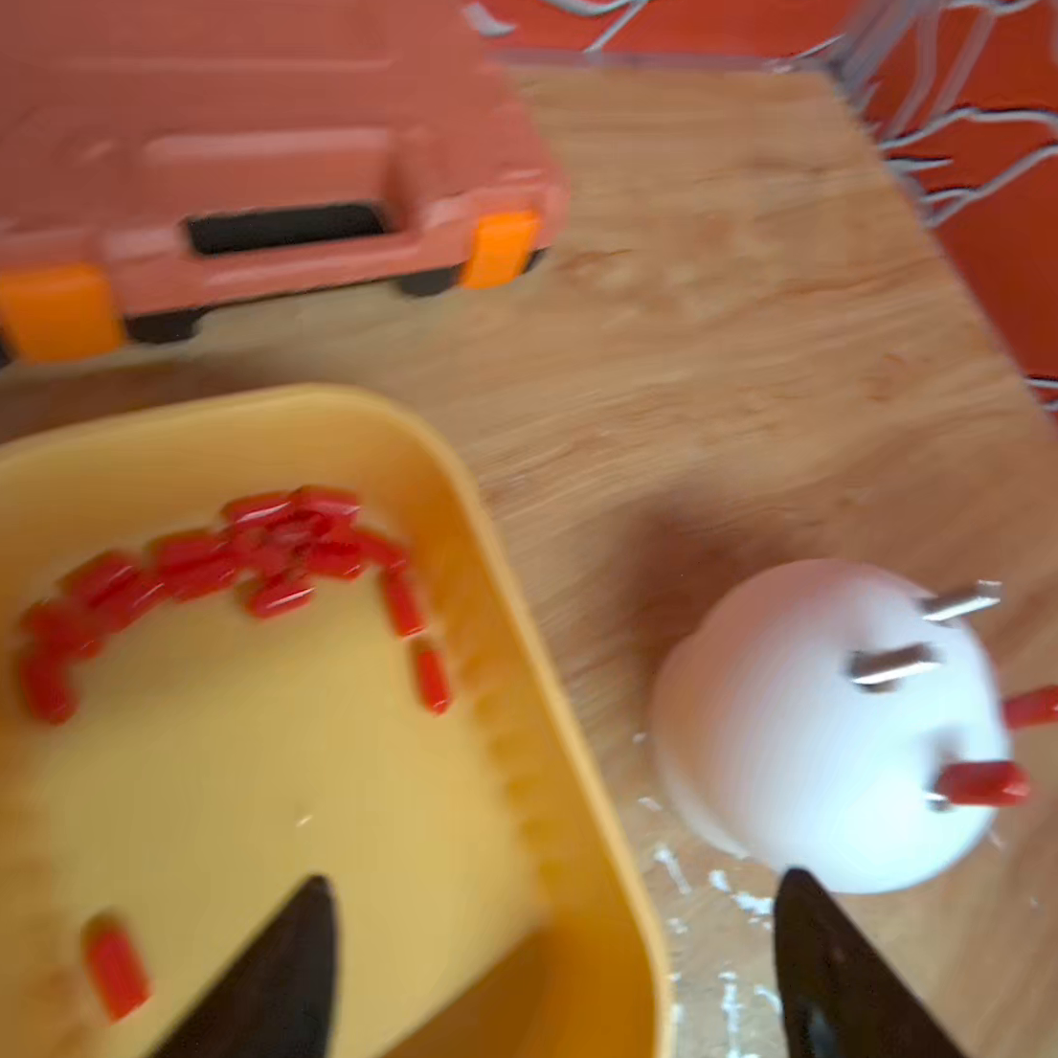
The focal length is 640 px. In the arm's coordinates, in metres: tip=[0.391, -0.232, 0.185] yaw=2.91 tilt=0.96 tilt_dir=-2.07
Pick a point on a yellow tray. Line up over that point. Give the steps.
Yellow tray: pixel (249, 759)
Where the gripper would land: (388, 882)
Gap right in the picture ≈ -0.054 m
Gap up in the picture ≈ 0.038 m
Picture right, in the arm's axes = (cos(yaw), sin(yaw)) = (cos(2.91), sin(2.91)) = (-0.973, 0.230)
Picture up, in the arm's axes = (-sin(yaw), cos(yaw)) = (-0.230, -0.973)
Move = gap right × picture right + gap up × picture up = -0.054 × (-0.973, 0.230) + 0.038 × (-0.230, -0.973) = (0.044, -0.049) m
New position = tip + move = (0.391, -0.232) + (0.044, -0.049) = (0.435, -0.281) m
Distance to move = √(0.044² + (-0.049)²) = 0.066 m
Lined up before the move (within 0.02 m)? 0.066 ≥ 0.02, so no
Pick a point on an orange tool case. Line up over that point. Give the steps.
Orange tool case: pixel (122, 157)
Where the gripper would land: (388, 882)
Gap right in the picture ≈ -0.130 m
Gap up in the picture ≈ 0.225 m
Picture right, in the arm's axes = (cos(yaw), sin(yaw)) = (cos(2.91), sin(2.91)) = (-0.973, 0.230)
Picture up, in the arm's axes = (-sin(yaw), cos(yaw)) = (-0.230, -0.973)
Move = gap right × picture right + gap up × picture up = -0.130 × (-0.973, 0.230) + 0.225 × (-0.230, -0.973) = (0.075, -0.249) m
New position = tip + move = (0.391, -0.232) + (0.075, -0.249) = (0.466, -0.481) m
Distance to move = √(0.075² + (-0.249)²) = 0.260 m
Lined up before the move (within 0.02 m)? 0.260 ≥ 0.02, so no
